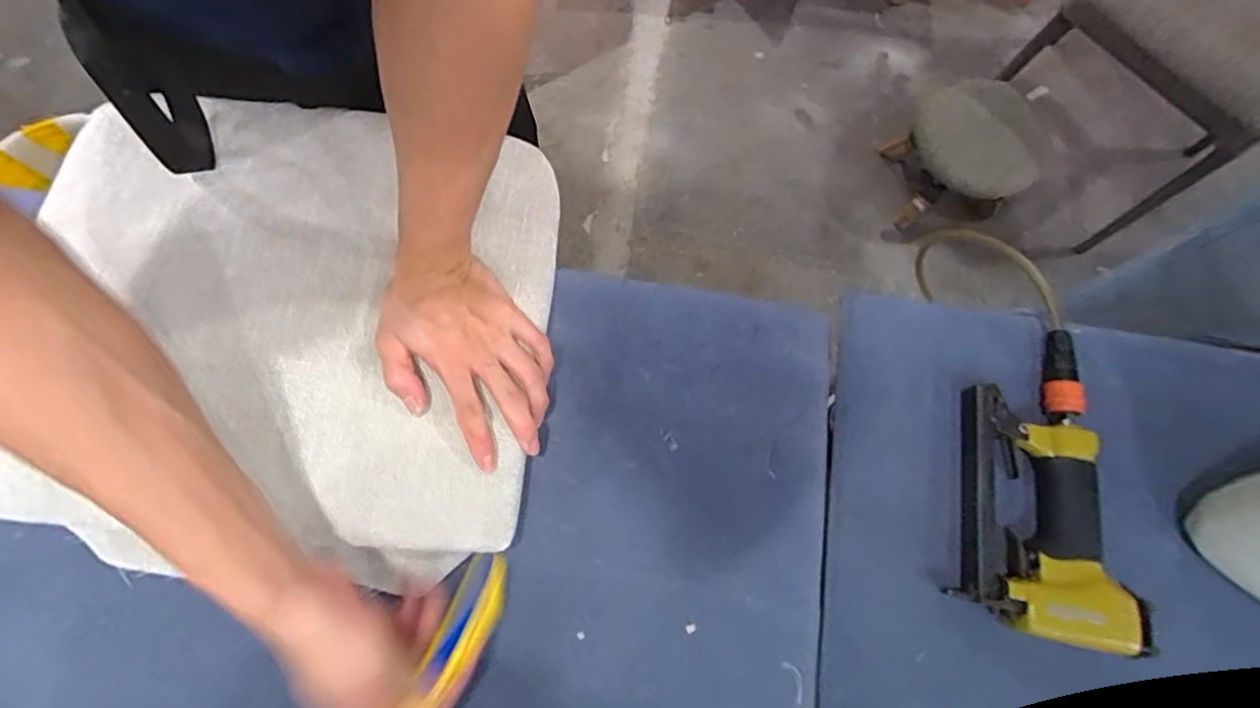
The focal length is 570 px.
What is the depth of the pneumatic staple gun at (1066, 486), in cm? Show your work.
Opposite edges: (1053, 329), (1146, 657)
Real size ≈ 28.3 cm
Apparent size = √((1146 − 1053)² + (657 − 329)²) = 341 px
Depth = focal length × real size ÷ apparent size = 570 × 28.3 ÷ 341 = 47.3 cm
